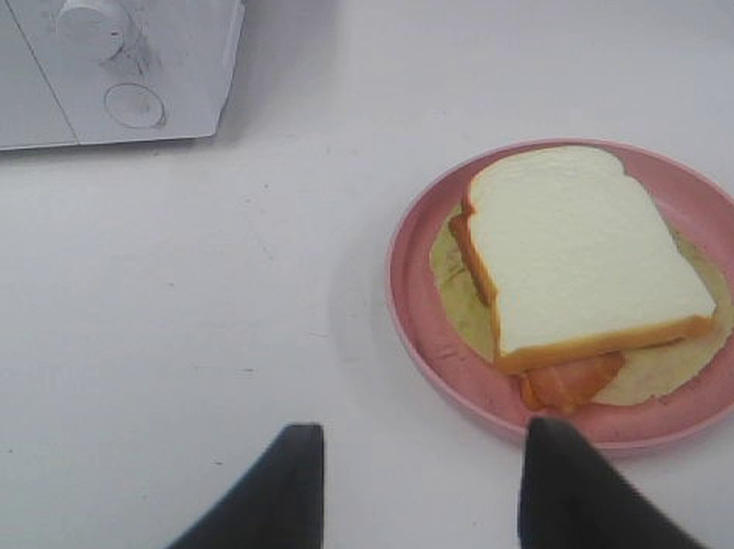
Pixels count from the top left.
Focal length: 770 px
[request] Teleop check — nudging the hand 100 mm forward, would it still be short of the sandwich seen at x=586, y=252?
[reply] Yes.
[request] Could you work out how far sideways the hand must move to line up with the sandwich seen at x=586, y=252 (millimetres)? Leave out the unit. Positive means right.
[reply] +90
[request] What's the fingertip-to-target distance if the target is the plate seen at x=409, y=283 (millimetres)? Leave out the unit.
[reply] 316
